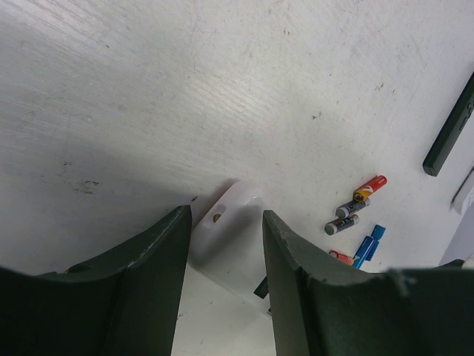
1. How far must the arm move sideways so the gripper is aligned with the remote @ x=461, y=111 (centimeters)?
right by 28.0 cm
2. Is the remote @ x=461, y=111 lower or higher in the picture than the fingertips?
higher
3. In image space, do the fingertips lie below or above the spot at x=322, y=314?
above
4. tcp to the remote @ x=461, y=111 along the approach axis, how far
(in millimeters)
213 mm
